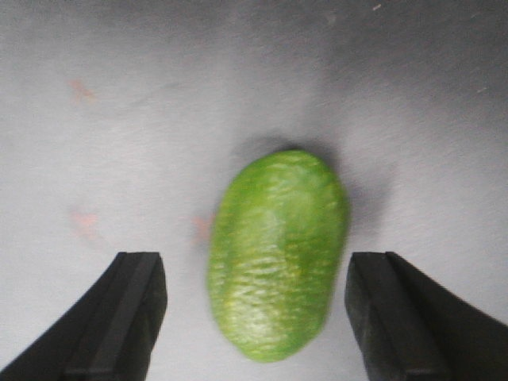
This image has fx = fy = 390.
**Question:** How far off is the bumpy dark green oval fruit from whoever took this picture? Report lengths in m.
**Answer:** 0.137 m.

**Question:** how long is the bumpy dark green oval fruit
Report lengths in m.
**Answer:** 0.081 m.

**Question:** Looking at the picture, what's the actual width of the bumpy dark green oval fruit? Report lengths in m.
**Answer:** 0.049 m.

